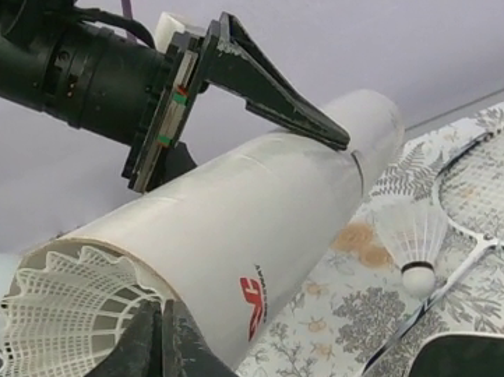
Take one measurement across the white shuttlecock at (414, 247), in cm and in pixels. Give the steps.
Real size ≈ 5.7 cm
Endpoints: (394, 258), (447, 230)
Apparent size = √((447 - 394)² + (258 - 230)²) = 60 px
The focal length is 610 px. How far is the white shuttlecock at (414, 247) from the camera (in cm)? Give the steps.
Depth = focal length × real size / apparent size = 610 × 5.7 / 60 = 58.0 cm
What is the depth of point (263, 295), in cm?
18.7
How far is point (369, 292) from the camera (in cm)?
54.0
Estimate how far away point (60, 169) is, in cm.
76.0
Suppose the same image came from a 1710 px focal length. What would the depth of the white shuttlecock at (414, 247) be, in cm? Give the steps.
Depth = focal length × real size / apparent size = 1710 × 5.7 / 60 = 162.4 cm
